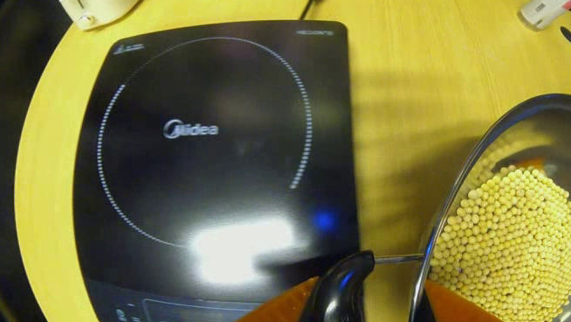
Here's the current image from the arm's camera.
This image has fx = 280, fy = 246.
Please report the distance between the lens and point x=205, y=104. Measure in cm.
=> about 23.5 cm
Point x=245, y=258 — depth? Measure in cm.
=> about 20.2 cm
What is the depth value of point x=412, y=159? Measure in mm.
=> about 254 mm
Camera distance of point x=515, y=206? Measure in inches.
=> about 6.0 in
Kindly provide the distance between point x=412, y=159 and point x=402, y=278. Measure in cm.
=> about 13.1 cm
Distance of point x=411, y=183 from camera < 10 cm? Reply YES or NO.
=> NO
